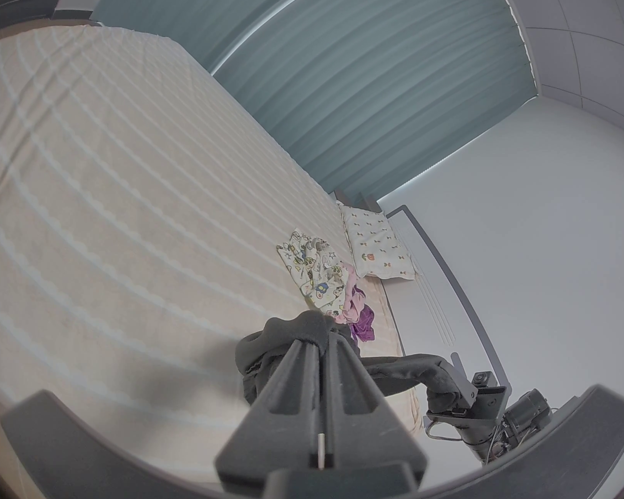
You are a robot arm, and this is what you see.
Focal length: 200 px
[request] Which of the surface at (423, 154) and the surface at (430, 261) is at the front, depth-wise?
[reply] surface at (430, 261)
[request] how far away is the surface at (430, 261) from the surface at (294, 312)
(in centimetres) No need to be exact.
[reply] 103
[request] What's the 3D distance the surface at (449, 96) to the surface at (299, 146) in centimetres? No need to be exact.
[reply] 138
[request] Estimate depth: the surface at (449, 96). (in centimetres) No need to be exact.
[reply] 116
